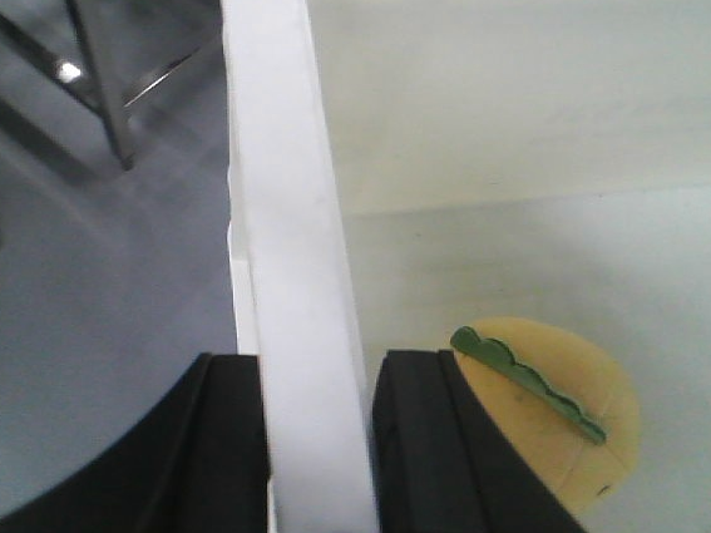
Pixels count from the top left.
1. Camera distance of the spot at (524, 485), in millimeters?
79
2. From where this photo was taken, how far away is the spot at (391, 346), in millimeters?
334
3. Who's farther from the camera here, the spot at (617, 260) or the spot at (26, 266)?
spot at (26, 266)
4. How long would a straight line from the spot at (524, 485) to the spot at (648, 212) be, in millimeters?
348
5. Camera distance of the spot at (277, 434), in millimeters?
90
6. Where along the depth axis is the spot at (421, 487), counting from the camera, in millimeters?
76
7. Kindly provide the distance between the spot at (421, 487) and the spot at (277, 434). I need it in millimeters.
24
